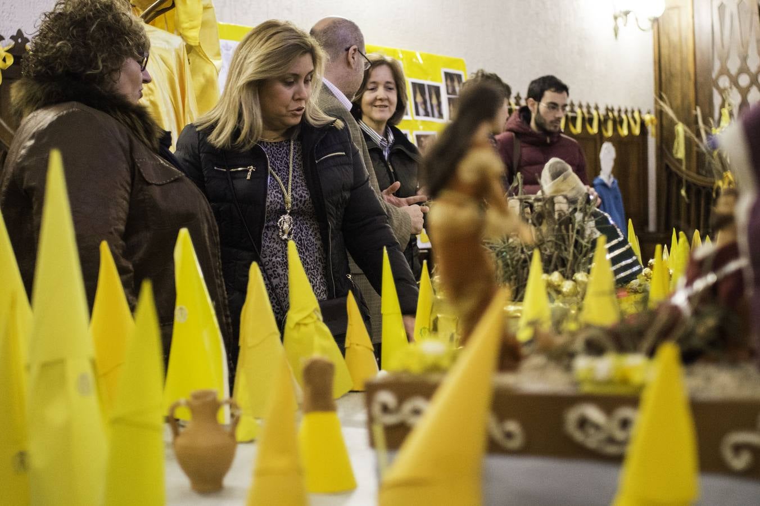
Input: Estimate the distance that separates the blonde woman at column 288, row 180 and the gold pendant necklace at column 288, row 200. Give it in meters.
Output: approx. 0.05 m
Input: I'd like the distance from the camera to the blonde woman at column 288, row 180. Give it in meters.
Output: approx. 2.79 m
